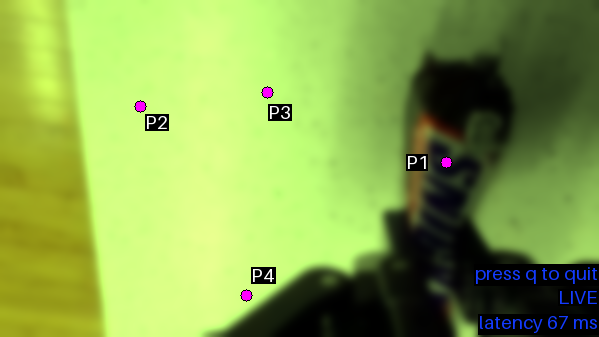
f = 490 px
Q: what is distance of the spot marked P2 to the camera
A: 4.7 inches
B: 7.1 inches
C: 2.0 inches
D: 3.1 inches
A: B
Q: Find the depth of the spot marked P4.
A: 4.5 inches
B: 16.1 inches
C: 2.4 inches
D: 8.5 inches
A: D
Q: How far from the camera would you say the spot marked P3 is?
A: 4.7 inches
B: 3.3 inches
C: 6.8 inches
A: C
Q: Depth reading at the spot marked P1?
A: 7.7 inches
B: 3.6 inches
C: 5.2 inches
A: C
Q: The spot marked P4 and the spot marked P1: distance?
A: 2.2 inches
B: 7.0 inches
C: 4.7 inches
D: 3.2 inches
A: C
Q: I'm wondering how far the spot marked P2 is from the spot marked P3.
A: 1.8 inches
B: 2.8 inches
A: A
